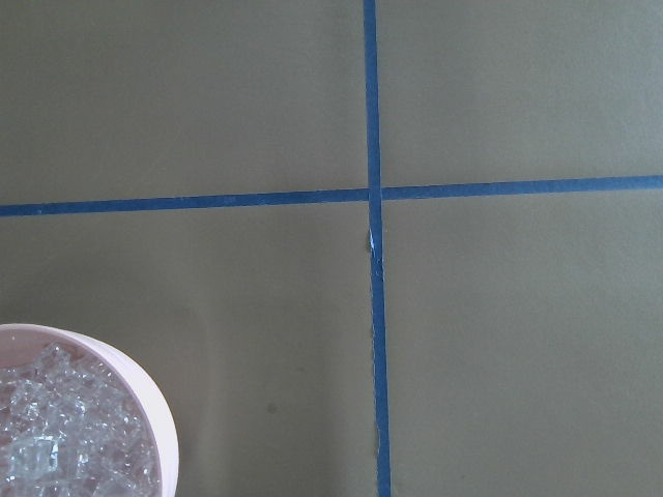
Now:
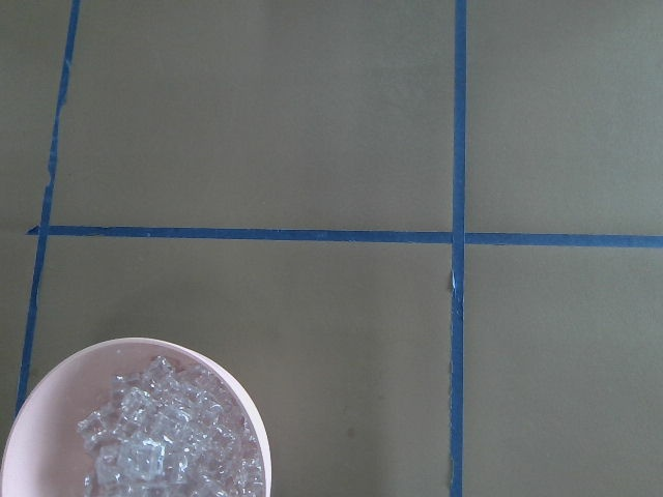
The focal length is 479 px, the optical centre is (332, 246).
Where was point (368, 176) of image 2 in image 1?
[276, 133]
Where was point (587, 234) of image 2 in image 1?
[508, 181]
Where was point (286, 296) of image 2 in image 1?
[194, 269]
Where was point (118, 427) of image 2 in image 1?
[11, 423]
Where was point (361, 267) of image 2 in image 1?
[273, 232]
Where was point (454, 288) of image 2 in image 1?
[372, 248]
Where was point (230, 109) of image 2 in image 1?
[121, 66]
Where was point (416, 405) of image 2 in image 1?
[339, 374]
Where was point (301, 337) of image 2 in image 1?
[213, 311]
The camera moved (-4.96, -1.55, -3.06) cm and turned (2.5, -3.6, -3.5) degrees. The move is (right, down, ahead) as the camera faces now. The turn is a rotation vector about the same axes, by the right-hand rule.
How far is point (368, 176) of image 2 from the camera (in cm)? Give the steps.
Same point in image 1: (276, 133)
Lens distortion: small
With the camera's turn undone = (276, 133) rotated by (-2.5, 3.6, 3.5) degrees = (313, 153)
Shift in x = 313 - 368 = -55 px
Pixels from centre = 313 - 332 = -19 px
Depth = (focal length * move right - pixels from centre * move ahead) / shift = (479 * (-4.96) - (-19) * (-3.06)) / (-55) = (-2375.84 - 58.14) / (-55) = -2433.98 / (-55) = 44.3 cm
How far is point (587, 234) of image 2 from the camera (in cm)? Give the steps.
Same point in image 1: (508, 181)
Lens distortion: small
With the camera's turn undone = (508, 181) rotated by (-2.5, 3.6, 3.5) degrees = (545, 213)
Shift in x = 545 - 587 = -42 px
Pixels from centre = 545 - 332 = 213 px
Depth = (focal length * move right - pixels from centre * move ahead) / shift = (479 * (-4.96) - 213 * (-3.06)) / (-42) = (-2375.84 - (-651.78)) / (-42) = -1724.06 / (-42) = 41.0 cm
